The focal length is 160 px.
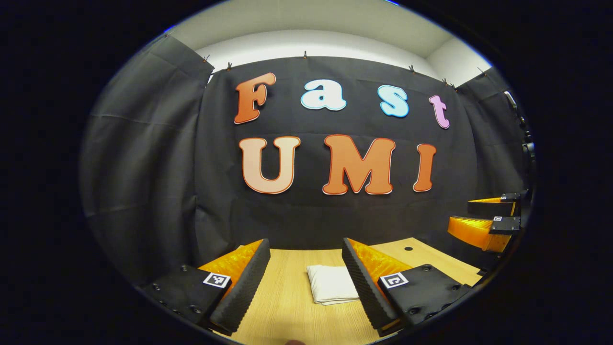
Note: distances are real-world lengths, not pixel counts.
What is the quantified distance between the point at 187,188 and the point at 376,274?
0.85 meters

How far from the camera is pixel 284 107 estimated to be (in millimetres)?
680

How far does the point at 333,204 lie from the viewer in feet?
2.35

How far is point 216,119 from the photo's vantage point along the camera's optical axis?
2.213 ft

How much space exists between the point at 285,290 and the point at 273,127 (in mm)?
785

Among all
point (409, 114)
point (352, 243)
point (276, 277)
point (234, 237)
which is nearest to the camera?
point (352, 243)

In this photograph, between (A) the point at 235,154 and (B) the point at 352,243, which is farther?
(A) the point at 235,154

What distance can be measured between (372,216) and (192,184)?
3.146 ft

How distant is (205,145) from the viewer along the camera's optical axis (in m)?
0.66

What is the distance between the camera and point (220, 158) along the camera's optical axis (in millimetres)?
710

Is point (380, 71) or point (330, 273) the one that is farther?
point (380, 71)

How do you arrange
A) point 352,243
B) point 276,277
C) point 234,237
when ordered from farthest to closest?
1. point 234,237
2. point 276,277
3. point 352,243

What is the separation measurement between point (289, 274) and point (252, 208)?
424 millimetres

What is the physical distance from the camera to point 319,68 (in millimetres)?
659

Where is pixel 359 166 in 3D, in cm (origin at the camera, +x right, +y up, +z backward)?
(24.3, 5.4, -66.5)

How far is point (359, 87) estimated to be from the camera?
25.13 inches

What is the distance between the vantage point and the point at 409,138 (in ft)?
2.07

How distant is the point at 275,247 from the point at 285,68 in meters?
1.18

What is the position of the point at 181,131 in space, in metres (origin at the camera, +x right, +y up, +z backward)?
(-0.637, 0.265, -0.561)

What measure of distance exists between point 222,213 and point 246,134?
0.49 meters

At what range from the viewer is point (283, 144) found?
686 millimetres

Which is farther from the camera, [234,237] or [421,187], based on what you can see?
[234,237]

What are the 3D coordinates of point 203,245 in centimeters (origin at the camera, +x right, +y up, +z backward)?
(-54.9, -41.9, -60.5)
